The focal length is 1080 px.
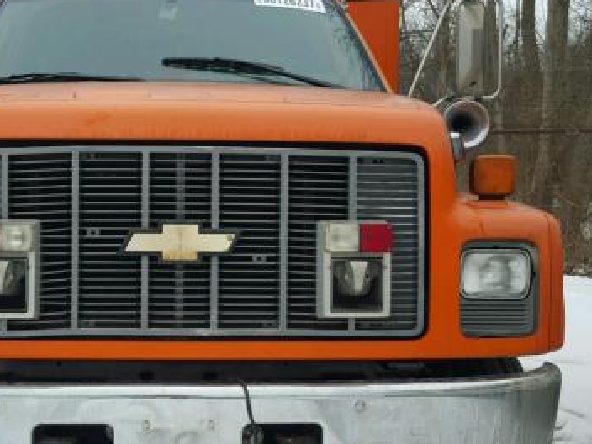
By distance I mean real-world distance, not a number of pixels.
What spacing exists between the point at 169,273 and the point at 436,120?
3.43ft

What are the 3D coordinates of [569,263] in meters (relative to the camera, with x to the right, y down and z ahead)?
(3.42, 0.52, 13.75)

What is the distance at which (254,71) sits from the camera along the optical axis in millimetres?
4494

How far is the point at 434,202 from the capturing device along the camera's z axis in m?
3.47

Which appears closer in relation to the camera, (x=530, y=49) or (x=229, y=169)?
(x=229, y=169)

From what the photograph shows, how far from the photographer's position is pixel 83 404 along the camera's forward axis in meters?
3.09

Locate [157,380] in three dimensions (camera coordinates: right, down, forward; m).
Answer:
(-0.44, 0.50, 3.39)

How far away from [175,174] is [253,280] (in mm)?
410

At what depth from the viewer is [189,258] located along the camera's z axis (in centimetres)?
330

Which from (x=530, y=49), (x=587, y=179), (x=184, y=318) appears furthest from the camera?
(x=530, y=49)

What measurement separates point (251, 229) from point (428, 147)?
64cm

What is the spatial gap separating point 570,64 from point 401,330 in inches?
525

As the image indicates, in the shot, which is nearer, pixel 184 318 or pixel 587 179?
pixel 184 318

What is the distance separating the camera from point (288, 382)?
11.3 ft

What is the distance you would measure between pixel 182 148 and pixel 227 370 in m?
0.72

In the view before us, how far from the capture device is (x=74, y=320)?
328cm

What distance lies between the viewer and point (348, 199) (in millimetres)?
3410

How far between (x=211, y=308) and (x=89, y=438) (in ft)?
1.80

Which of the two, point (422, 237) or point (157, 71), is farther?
point (157, 71)

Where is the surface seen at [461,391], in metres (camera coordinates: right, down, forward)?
(0.50, 0.51, 3.30)

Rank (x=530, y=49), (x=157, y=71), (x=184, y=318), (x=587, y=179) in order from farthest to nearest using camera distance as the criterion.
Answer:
(x=530, y=49), (x=587, y=179), (x=157, y=71), (x=184, y=318)

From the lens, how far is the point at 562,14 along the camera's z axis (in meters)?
17.1

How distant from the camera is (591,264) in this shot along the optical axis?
1371 centimetres
